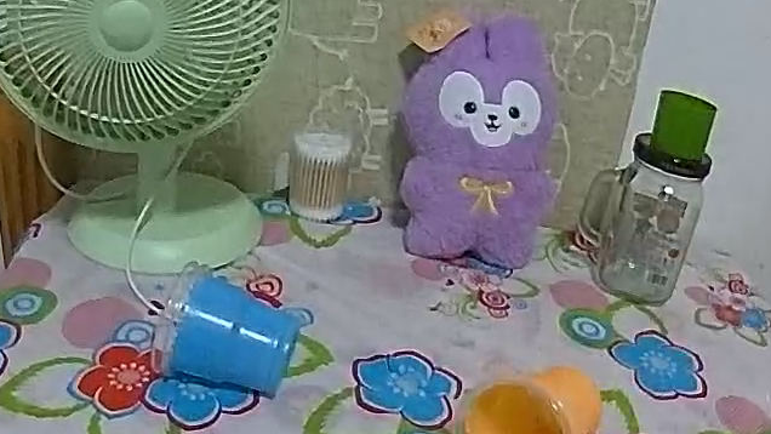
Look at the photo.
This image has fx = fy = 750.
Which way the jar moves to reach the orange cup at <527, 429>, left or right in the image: left.
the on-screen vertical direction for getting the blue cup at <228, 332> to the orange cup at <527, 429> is down
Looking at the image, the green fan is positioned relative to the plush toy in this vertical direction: up.
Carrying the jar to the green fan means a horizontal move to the left in the frame.
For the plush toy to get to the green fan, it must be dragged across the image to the left.
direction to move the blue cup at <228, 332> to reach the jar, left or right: right
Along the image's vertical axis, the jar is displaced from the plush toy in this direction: down.
